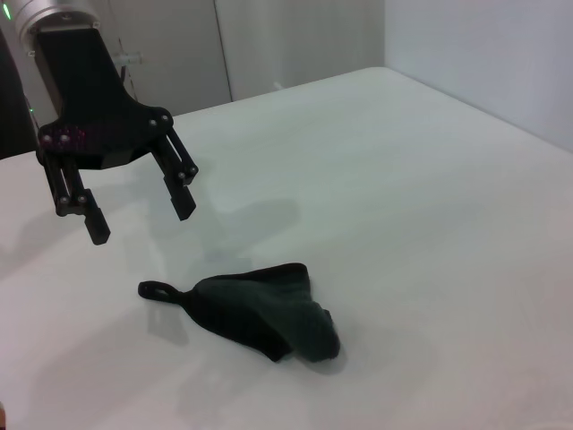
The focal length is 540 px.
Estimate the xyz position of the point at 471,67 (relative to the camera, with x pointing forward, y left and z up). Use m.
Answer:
(0.677, -0.222, 0.185)

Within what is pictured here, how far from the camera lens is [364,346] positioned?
38.3cm

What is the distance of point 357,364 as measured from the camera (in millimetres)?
370

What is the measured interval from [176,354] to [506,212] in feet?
1.048

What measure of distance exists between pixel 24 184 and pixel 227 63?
1554mm

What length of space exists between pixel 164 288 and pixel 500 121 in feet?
1.477

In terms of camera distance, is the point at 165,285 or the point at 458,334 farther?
the point at 165,285

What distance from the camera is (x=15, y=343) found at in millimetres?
417

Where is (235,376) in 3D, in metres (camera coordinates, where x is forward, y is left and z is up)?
(0.371, 0.038, -0.109)

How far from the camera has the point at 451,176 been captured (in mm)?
567

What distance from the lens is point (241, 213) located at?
540mm

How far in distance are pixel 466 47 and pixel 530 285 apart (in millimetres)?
363

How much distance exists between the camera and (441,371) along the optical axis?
360 mm

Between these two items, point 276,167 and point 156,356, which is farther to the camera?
point 276,167

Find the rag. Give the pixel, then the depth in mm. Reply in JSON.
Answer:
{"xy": [269, 309], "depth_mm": 387}

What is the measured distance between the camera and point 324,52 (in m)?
1.346

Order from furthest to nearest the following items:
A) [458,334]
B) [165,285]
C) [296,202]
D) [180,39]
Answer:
[180,39]
[296,202]
[165,285]
[458,334]

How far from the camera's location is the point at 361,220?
0.514 m
